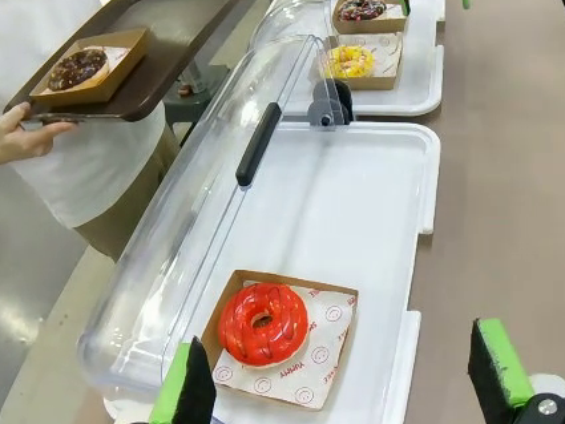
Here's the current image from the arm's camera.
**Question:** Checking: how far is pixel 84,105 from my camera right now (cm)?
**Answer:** The camera sees pixel 84,105 at a depth of 58.1 centimetres.

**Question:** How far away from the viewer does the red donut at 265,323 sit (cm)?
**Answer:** The distance between the lens and the red donut at 265,323 is 48.0 centimetres.

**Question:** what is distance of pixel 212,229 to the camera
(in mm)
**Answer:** From the viewpoint of this photo, pixel 212,229 is 372 millimetres away.

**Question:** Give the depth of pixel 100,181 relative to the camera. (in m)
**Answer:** The estimated depth of pixel 100,181 from the camera is 0.796 metres.

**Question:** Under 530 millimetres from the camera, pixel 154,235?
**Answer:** yes

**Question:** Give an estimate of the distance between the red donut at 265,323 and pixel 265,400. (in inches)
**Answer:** The distance of the red donut at 265,323 from pixel 265,400 is about 3.1 inches.

